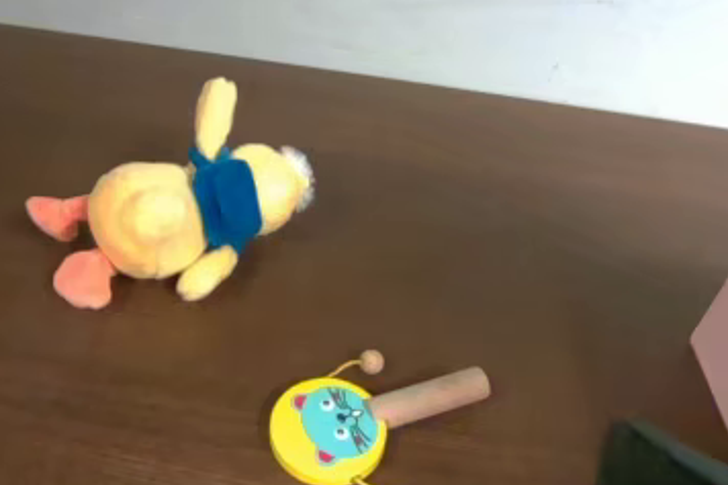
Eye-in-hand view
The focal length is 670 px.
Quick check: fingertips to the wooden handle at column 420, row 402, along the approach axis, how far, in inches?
6.3 in
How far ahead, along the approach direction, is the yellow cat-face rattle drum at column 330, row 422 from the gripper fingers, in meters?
0.146 m
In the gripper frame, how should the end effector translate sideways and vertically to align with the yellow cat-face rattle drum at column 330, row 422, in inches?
Right by 0.7 in / down by 5.1 in
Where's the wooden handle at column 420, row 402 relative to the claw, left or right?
Right
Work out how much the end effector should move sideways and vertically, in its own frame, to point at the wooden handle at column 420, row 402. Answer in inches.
Right by 2.3 in / down by 5.1 in
